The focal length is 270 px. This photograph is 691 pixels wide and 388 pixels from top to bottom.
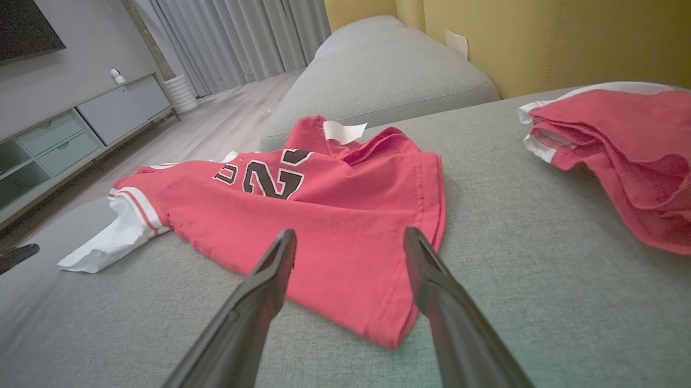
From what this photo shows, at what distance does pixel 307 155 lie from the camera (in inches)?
10.25

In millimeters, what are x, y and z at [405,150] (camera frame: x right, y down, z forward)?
(62, -69, 277)

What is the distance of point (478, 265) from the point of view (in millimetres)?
165

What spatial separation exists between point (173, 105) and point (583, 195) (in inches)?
131.16

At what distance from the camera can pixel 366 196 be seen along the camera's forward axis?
22.4 cm

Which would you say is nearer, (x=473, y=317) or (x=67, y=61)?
(x=473, y=317)

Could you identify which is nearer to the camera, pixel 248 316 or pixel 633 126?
pixel 248 316

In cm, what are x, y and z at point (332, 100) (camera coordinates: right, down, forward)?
(-3.0, -26.6, 60.9)

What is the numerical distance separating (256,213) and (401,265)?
0.140 meters

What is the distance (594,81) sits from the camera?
42.3 cm

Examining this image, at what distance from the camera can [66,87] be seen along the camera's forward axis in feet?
6.616

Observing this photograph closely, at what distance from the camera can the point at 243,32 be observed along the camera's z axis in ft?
10.259

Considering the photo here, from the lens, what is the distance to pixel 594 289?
5.45 inches

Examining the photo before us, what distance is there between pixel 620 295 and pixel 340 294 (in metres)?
0.152

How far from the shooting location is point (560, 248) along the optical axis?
0.159 meters

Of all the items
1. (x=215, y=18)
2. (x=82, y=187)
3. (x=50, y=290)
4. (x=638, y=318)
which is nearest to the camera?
(x=638, y=318)

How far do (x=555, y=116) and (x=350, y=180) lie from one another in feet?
0.543

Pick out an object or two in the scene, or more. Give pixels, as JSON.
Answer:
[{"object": "dark screen", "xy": [24, 26]}]
